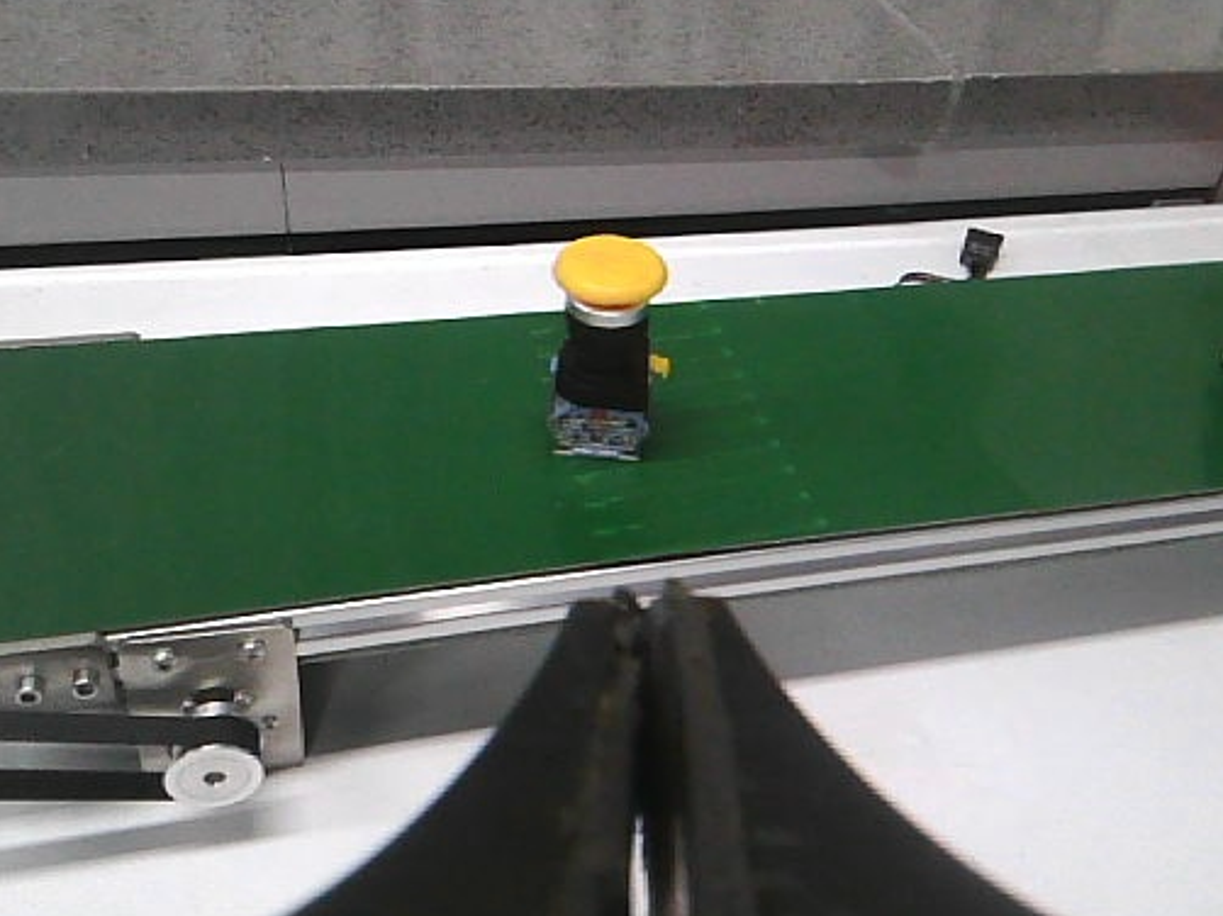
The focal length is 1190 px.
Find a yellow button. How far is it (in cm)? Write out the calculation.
Position in the image: (602, 271)
Edges: (556, 271), (666, 271)
Apparent size = 666 − 556 = 110 px
Real size ≈ 3.7 cm
Depth = focal length × real size / apparent size = 1190 × 3.7 / 110 = 40.0 cm
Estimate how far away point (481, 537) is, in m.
0.391
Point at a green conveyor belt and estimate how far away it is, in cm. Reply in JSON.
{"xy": [110, 486], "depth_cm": 39.6}
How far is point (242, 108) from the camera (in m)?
0.589
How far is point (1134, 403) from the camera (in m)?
0.478
